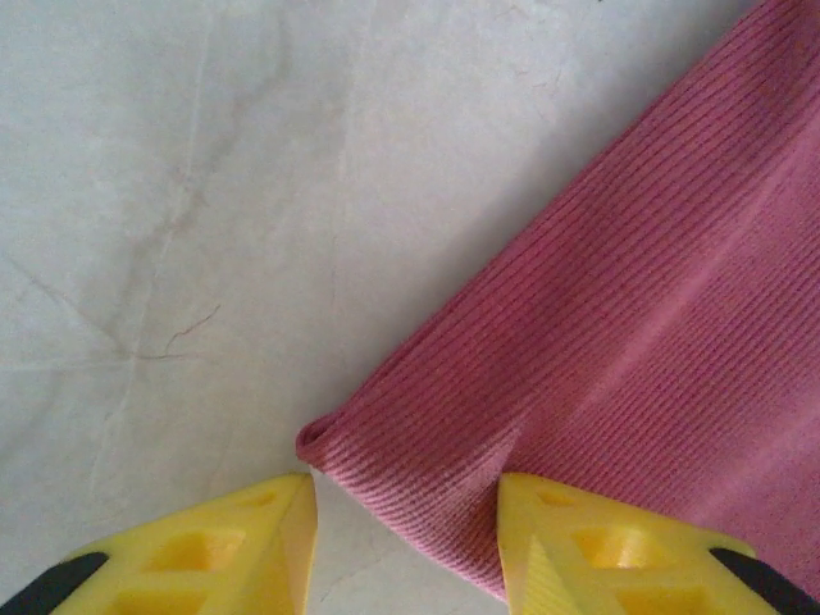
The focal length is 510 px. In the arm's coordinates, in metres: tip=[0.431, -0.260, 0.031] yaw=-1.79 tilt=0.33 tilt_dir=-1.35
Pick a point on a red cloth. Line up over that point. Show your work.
Red cloth: pixel (631, 358)
Going straight down, the gripper lands at: (406, 499)
Error right in the image ≈ 0.043 m
Error up in the image ≈ 0.025 m
Image right, in the arm's axes = (cos(yaw), sin(yaw)) = (cos(-1.79), sin(-1.79)) = (-0.217, -0.976)
Image up, in the arm's axes = (-sin(yaw), cos(yaw)) = (0.976, -0.217)
Move = error right × image right + error up × image up = 0.043 × (-0.217, -0.976) + 0.025 × (0.976, -0.217) = (0.015, -0.047) m
Target = tip + move = (0.431, -0.260) + (0.015, -0.047) = (0.446, -0.307) m
Distance to move = √(0.015² + (-0.047)²) = 0.049 m
Already lined up (within 0.02 m)? 0.049 ≥ 0.02, so no
